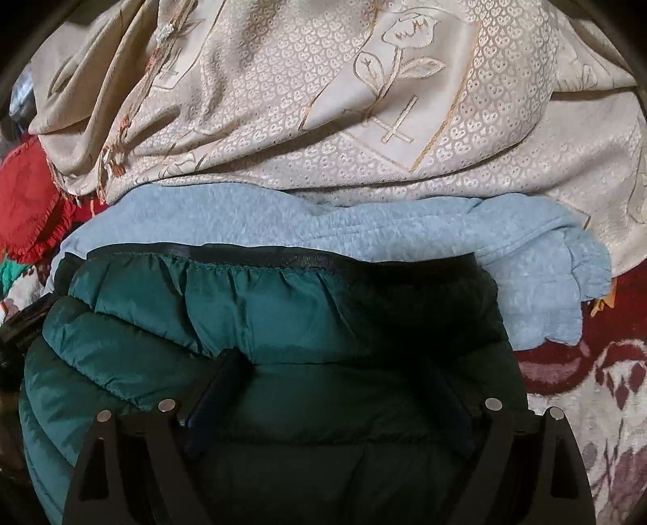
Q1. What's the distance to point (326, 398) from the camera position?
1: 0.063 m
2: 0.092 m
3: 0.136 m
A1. 2

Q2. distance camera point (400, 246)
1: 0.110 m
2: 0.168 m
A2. 2

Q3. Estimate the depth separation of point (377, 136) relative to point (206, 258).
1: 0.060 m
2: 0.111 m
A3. 1

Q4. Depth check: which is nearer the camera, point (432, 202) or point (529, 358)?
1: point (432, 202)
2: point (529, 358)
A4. 2

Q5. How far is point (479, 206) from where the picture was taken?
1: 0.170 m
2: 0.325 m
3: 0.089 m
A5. 1

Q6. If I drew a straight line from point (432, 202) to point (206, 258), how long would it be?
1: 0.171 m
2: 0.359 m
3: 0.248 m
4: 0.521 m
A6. 1

